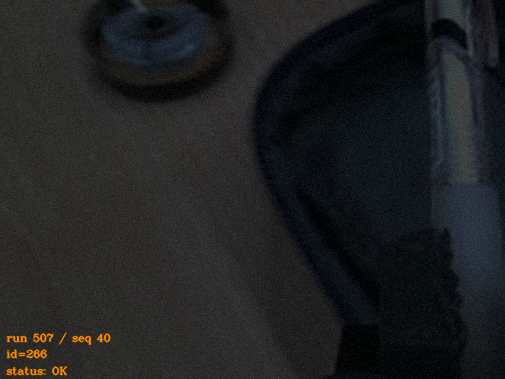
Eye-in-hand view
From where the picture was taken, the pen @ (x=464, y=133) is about 117 millimeters away.
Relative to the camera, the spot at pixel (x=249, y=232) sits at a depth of 213 millimeters.
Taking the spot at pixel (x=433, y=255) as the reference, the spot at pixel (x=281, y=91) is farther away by 99 millimeters.
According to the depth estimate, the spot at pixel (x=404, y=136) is 209 millimeters from the camera.
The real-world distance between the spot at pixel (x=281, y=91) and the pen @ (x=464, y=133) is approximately 83 millimeters.
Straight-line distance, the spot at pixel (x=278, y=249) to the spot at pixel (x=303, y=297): 18 millimeters.
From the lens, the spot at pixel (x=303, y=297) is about 196 millimeters away.
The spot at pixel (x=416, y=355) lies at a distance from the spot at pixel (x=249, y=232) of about 139 millimeters.
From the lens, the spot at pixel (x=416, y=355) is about 75 millimeters away.
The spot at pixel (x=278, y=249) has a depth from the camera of 208 millimeters.
